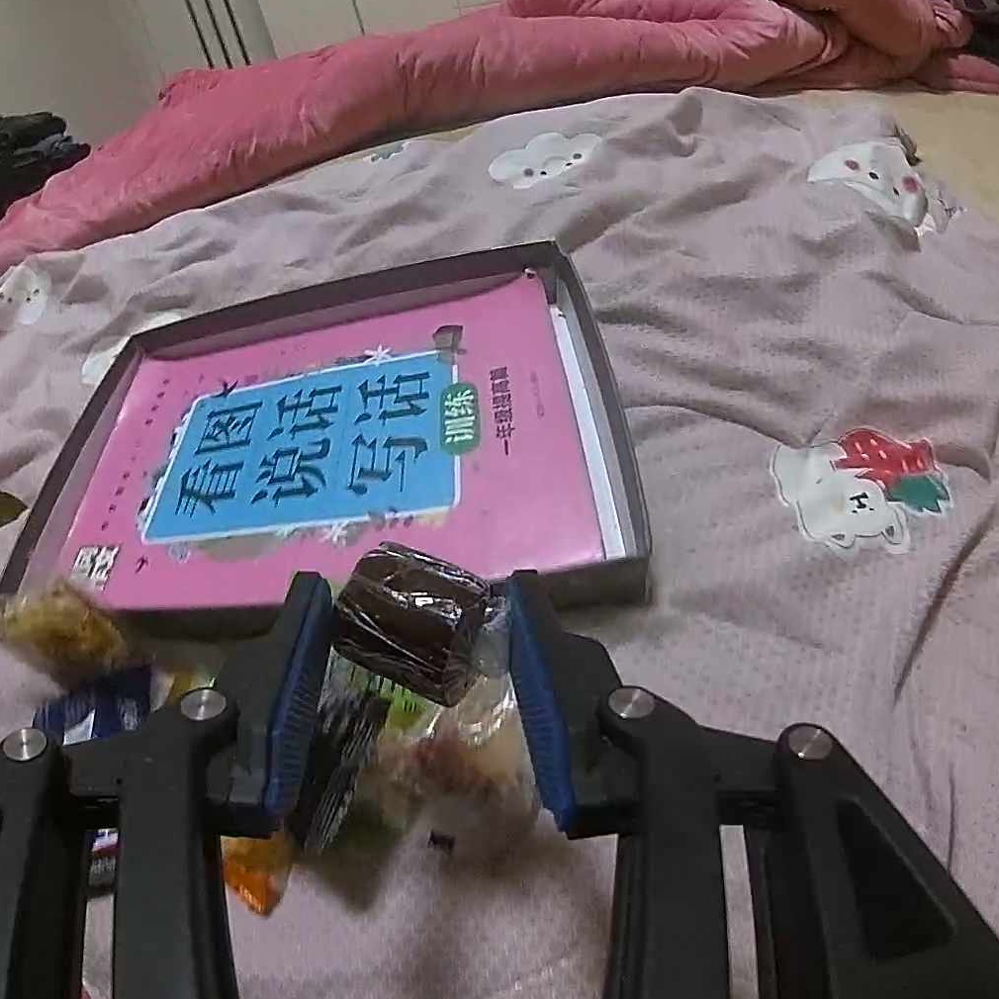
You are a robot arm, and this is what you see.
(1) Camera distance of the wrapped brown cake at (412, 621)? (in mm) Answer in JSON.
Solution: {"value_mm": 112}
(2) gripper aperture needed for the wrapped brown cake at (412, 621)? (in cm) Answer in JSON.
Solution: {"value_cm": 2.9}
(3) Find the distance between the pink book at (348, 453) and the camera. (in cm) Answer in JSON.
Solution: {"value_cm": 29.8}
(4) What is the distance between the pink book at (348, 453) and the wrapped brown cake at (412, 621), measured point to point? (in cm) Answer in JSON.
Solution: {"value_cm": 19.1}
